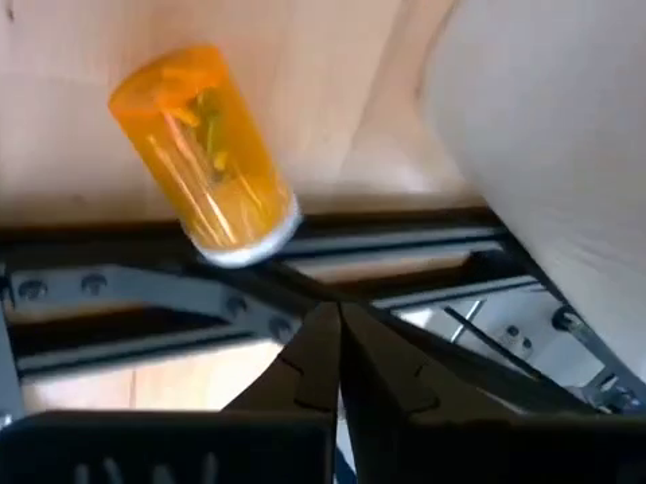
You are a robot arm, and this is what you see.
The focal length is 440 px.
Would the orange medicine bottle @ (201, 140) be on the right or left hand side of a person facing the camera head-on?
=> right
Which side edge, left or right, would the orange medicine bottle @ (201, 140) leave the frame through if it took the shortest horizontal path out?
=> left
